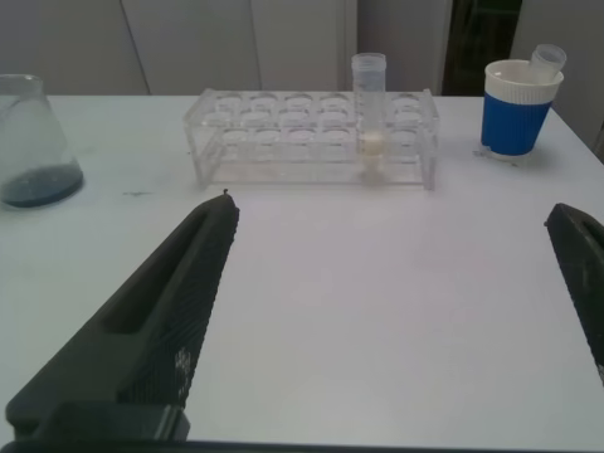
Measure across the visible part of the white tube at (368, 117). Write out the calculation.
Real size: about 12.3 cm
Edges: (368, 53), (368, 184)
Apparent size = 184 - 53 = 131 px
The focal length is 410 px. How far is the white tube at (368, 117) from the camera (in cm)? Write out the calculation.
Distance = focal length * real size / apparent size = 410 * 12.3 / 131 = 38.5 cm
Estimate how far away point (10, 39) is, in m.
1.15
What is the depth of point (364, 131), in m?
0.39
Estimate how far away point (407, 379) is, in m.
0.25
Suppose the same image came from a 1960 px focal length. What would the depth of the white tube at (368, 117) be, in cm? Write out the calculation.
Distance = focal length * real size / apparent size = 1960 * 12.3 / 131 = 184.0 cm
